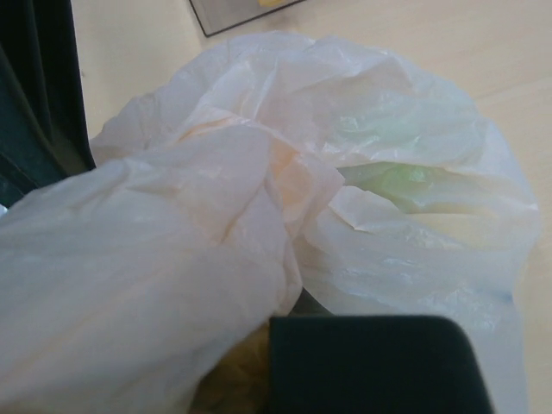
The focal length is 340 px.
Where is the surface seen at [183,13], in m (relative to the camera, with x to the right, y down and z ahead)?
(-0.102, -0.213, 0.366)

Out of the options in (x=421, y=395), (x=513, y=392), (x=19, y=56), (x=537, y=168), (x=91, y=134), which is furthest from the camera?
(x=91, y=134)

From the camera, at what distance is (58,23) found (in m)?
0.095

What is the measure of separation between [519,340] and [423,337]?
0.893ft

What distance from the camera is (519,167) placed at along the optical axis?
0.260 metres

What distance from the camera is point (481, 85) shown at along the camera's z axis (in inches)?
11.86

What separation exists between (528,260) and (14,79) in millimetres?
317

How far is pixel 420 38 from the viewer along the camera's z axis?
0.322m

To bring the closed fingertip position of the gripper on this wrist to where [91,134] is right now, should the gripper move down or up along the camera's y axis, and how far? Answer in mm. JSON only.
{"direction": "up", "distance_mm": 95}

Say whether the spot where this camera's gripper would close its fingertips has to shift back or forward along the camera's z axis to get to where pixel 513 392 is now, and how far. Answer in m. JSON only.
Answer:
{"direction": "forward", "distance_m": 0.081}

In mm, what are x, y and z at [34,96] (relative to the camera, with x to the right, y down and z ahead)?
(-60, -28, 83)

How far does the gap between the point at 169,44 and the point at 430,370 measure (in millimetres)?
399

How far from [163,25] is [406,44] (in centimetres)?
25.3

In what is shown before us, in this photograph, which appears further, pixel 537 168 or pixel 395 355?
pixel 537 168

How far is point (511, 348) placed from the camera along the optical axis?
0.781 ft

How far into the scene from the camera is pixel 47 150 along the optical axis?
0.082 m

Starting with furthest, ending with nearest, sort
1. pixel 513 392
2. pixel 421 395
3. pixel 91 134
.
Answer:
pixel 91 134 → pixel 513 392 → pixel 421 395

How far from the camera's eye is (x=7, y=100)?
0.225 ft

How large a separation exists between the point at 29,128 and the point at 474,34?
37.0 centimetres

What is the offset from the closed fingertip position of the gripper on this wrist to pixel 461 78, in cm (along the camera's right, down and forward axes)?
(17.2, -13.7, 15.6)

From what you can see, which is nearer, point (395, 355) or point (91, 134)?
point (395, 355)

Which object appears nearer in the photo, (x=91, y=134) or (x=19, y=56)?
(x=19, y=56)

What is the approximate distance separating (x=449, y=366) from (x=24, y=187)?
0.323 feet

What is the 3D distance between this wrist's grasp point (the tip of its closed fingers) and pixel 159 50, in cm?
30.4

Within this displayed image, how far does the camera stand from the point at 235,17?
0.351m

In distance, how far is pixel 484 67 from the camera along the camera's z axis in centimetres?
30.6

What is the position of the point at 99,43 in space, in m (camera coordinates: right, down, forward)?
(-0.195, -0.182, 0.369)
